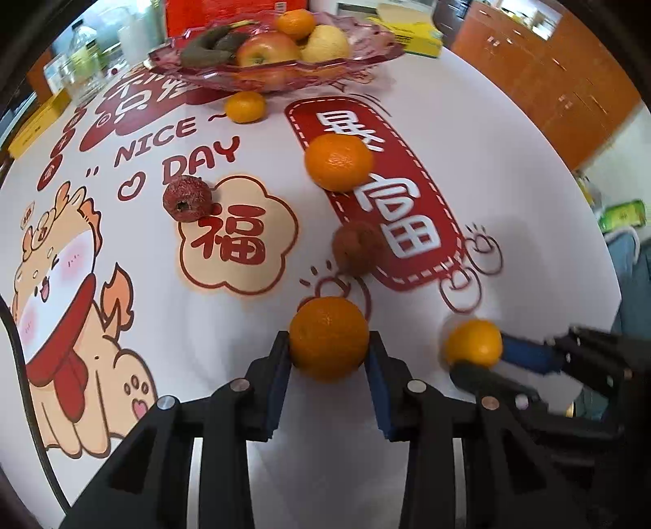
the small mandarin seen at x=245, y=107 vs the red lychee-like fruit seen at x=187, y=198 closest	red lychee-like fruit
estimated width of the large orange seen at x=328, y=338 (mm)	34
